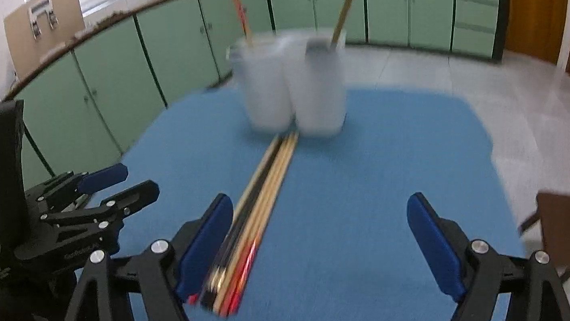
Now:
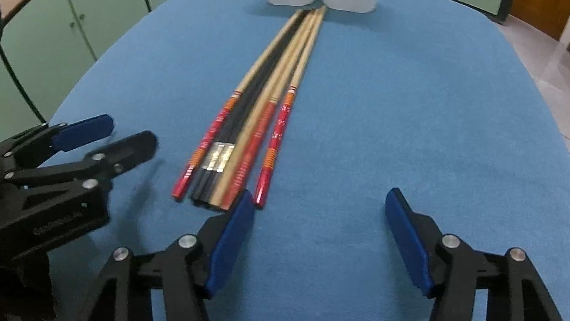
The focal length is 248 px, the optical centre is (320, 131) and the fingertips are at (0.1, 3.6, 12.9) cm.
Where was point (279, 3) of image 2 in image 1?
[260, 128]
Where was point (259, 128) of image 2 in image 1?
[241, 260]
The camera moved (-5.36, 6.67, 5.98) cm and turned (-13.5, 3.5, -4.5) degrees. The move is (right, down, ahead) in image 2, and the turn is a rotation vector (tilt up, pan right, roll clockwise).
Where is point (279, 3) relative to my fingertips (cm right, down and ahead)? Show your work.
Same point in image 1: (260, 128)
Lens distortion: too large to triangulate
Estimated depth ≈ 27.8 cm
Right of the camera ≈ -5.1 cm
Down from the camera ≈ -16.1 cm
Offset = (right, down, depth) − fingertips = (-5.1, -16.1, 27.8) − (0.1, 3.6, 12.9) = (-5.2, -19.7, 14.9) cm
Would the fingertips close on that exact spot? no
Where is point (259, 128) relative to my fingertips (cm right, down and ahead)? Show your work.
Same point in image 1: (241, 260)
Lens distortion: too large to triangulate
Estimated depth ≈ 15.0 cm
Right of the camera = (x − centre x) × depth ÷ focal length = (259 − 320) × 15.0 ÷ 248 = -3.7 cm
Down from the camera = (y − centre y) × depth ÷ focal length = (128 − 131) × 15.0 ÷ 248 = -0.2 cm
Offset = (right, down, depth) − fingertips = (-3.7, -0.2, 15.0) − (0.1, 3.6, 12.9) = (-3.8, -3.8, 2.1) cm
Would the fingertips close on that exact spot? no
